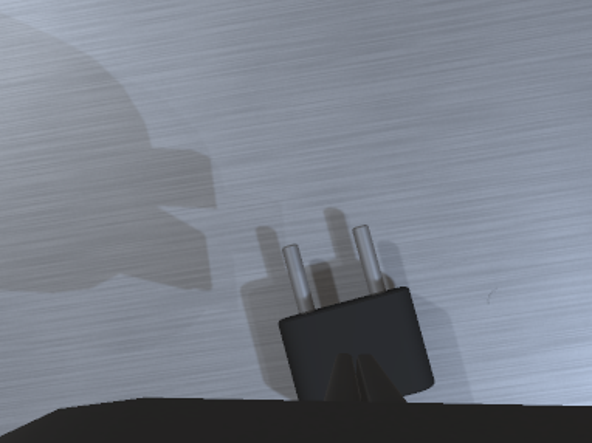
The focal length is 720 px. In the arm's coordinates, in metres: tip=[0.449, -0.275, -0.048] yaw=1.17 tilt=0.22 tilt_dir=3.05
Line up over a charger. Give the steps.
Charger: at (354, 329)
Where the gripper would land: (353, 363)
Error right in the picture: about 0.000 m
Error up in the picture: about 0.009 m
Picture right, in the arm's axes = (cos(yaw), sin(yaw)) = (cos(1.17), sin(1.17)) = (0.390, 0.921)
Picture up, in the arm's axes = (-sin(yaw), cos(yaw)) = (-0.921, 0.390)
Move = error right * picture right + error up * picture up = 0.000 * (0.390, 0.921) + 0.009 * (-0.921, 0.390) = (-0.008, 0.004) m
New position = tip + move = (0.449, -0.275) + (-0.008, 0.004) = (0.441, -0.271) m
Length of the move = sqrt((-0.008)^2 + 0.004^2) = 0.009 m
Already lined up (within 0.02 m)? 0.009 < 0.02, so yes
